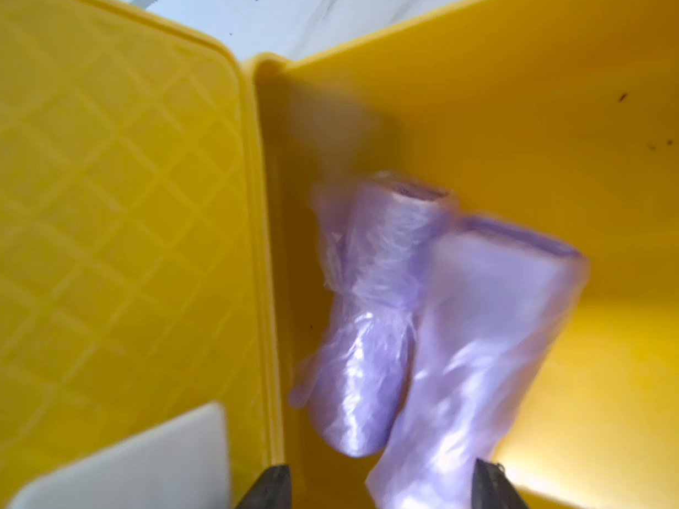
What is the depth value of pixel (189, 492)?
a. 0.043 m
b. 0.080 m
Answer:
b
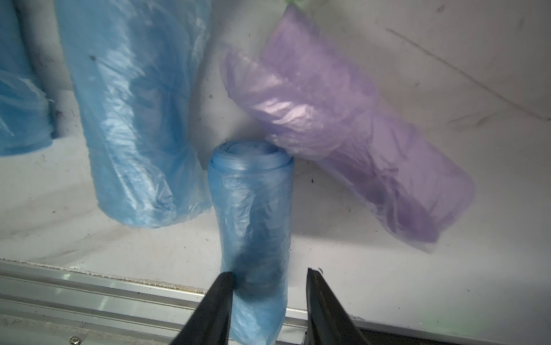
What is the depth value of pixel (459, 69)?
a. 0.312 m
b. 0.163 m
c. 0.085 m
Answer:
c
